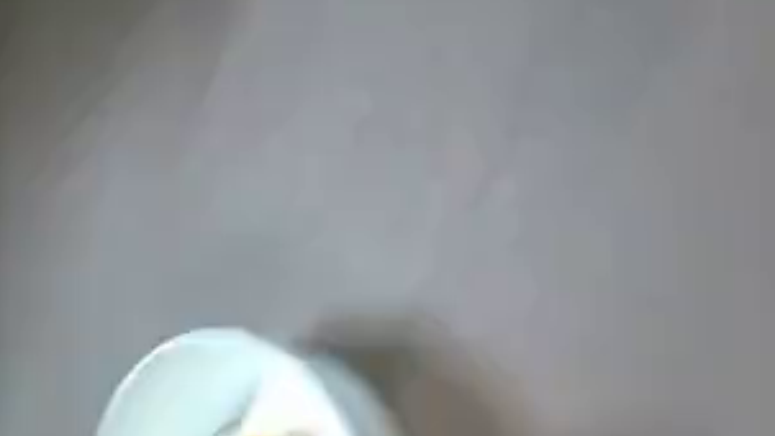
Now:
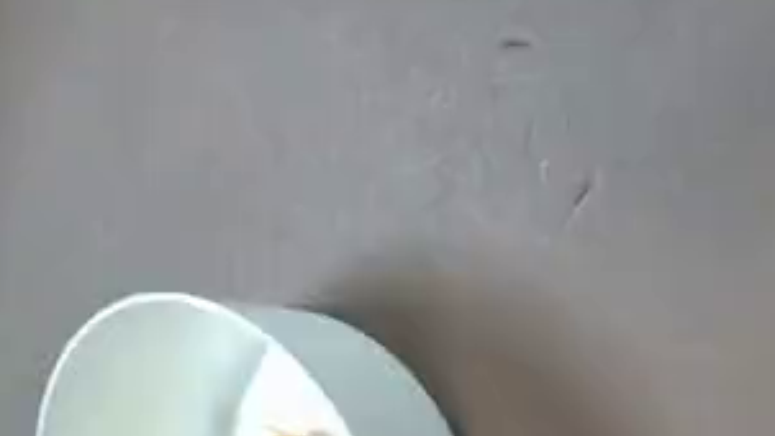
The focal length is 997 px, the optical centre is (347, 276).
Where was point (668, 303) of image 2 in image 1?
[537, 327]
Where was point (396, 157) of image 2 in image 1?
[358, 244]
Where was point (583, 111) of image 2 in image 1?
[479, 208]
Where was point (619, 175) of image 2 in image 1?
[503, 248]
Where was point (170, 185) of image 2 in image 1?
[191, 272]
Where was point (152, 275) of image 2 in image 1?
[175, 339]
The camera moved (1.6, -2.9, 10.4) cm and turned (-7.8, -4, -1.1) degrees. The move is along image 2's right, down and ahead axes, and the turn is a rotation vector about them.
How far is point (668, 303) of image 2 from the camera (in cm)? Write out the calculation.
In image 1: (537, 327)
Lens distortion: small
With the camera's turn undone = (537, 327) rotated by (7.8, 4, 1.1) degrees = (611, 195)
Parallax in y = 195 − 303 = -108 px
Pixels from centre = 195 − 276 = -81 px
Depth = (focal length × move down − pixels from centre × move ahead) / parallax = (997 × (-2.9) − (-81) × 10.4) / (-108) = (-2891.3 − (-842.4)) / (-108) = -2048.9 / (-108) = 19.0 cm
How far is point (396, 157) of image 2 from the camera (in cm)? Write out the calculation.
In image 1: (358, 244)
Lens distortion: small
With the camera's turn undone = (358, 244) rotated by (7.8, 4, 1.1) degrees = (430, 107)
Parallax in y = 107 − 157 = -50 px
Pixels from centre = 107 − 276 = -169 px
Depth = (focal length × move down − pixels from centre × move ahead) / parallax = (997 × (-2.9) − (-169) × 10.4) / (-50) = (-2891.3 − (-1757.6)) / (-50) = -1133.7 / (-50) = 22.7 cm
